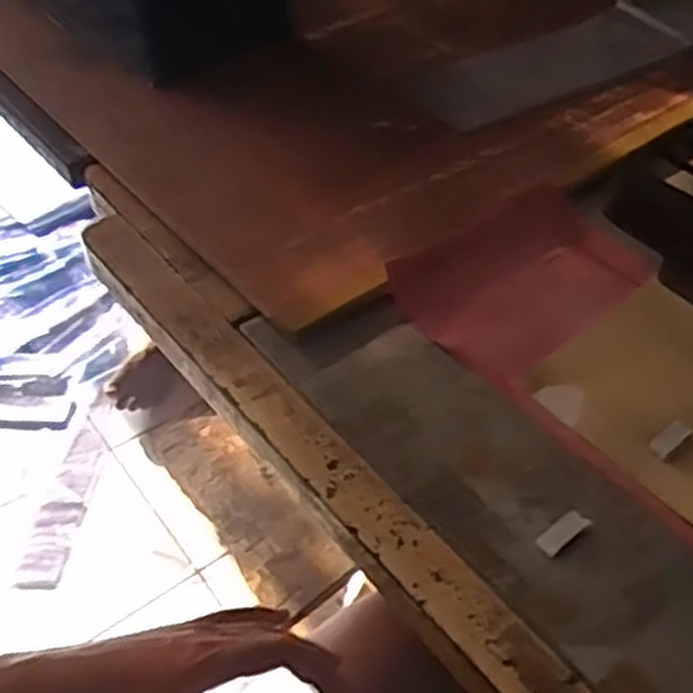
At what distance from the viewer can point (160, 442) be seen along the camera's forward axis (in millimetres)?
1634

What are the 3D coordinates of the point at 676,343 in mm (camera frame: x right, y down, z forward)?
(222, -2, 562)

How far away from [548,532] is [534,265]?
227mm

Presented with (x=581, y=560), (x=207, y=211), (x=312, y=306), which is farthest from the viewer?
(x=207, y=211)

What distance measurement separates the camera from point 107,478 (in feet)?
5.19

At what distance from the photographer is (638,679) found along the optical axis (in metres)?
0.42

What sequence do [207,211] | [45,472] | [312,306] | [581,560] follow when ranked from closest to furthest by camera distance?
[581,560] < [312,306] < [207,211] < [45,472]

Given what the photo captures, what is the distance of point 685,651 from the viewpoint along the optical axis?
42.3cm

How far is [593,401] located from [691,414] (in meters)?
0.06

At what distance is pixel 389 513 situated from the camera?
48.4 centimetres

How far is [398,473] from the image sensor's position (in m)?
0.50

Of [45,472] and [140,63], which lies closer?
[140,63]

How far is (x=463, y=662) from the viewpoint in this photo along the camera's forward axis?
440 millimetres

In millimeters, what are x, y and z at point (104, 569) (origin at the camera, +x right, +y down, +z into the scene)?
(-391, 364, 1487)

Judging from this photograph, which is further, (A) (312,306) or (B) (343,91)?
(B) (343,91)

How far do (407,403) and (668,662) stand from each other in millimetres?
205

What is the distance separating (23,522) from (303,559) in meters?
0.49

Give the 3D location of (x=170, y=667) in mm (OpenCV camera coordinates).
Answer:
(-95, 176, 498)

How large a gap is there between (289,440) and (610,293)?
0.840 ft

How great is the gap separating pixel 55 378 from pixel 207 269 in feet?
3.95

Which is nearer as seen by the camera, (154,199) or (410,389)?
(410,389)

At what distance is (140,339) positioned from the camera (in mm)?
1857

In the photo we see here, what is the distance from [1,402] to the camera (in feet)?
5.54
